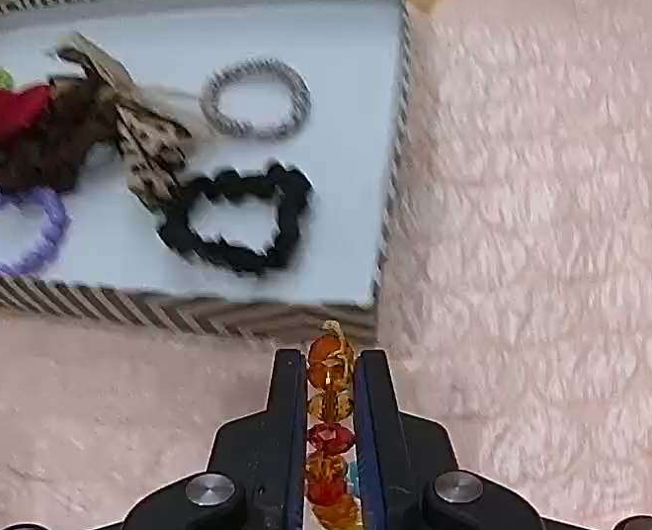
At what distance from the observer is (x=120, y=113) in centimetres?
29.5

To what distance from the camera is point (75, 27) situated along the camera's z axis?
1.251ft

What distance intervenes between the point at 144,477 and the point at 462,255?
0.158m

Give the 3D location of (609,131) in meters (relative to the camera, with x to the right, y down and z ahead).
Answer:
(0.145, -0.066, 0.283)

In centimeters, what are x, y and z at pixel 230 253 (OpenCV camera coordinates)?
(-3.9, -0.4, 24.7)

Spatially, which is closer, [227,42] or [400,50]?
[400,50]

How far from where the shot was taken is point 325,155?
0.289 m

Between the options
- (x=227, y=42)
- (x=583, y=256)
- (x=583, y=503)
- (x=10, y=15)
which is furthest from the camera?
(x=10, y=15)

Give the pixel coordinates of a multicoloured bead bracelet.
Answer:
(331, 453)

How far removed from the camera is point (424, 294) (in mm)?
248

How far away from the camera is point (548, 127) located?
288 mm

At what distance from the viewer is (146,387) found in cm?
23.9

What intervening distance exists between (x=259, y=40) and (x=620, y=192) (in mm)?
221

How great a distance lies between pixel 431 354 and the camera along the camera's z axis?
234mm

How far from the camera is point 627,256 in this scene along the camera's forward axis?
24.6 centimetres

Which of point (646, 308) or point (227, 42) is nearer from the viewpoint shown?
point (646, 308)

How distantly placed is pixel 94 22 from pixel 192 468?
0.313 metres

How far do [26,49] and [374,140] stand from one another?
268mm
